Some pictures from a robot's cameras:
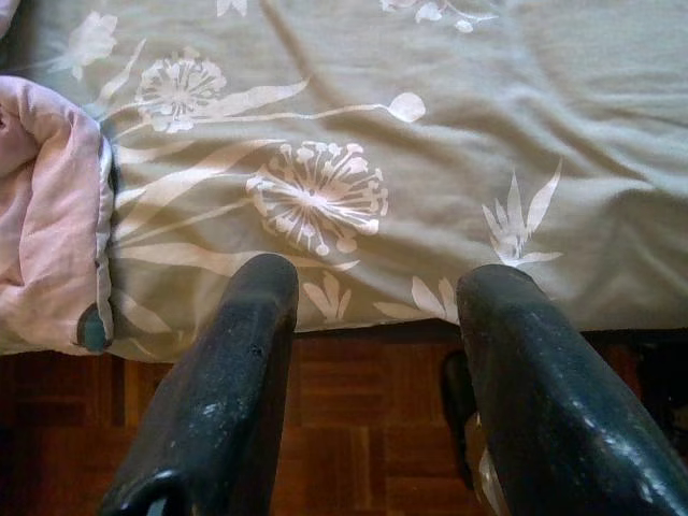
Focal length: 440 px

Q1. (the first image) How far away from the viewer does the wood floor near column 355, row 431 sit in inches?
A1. ~27.6 in

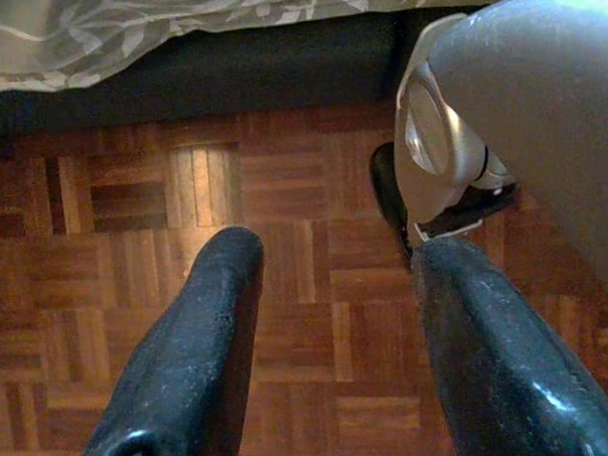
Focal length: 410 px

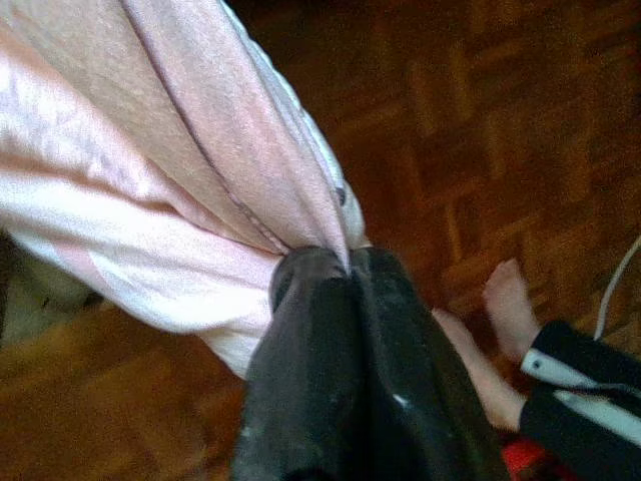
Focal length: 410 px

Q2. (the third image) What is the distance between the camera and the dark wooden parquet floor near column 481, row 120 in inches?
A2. ~32.0 in

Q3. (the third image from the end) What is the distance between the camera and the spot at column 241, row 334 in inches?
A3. ~2.6 in

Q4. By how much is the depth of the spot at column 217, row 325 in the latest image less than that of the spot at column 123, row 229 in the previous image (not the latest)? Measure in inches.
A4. 22.6 in

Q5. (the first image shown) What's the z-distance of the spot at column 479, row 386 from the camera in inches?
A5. ~3.6 in

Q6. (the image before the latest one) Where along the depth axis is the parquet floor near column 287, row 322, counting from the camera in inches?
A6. ~26.5 in

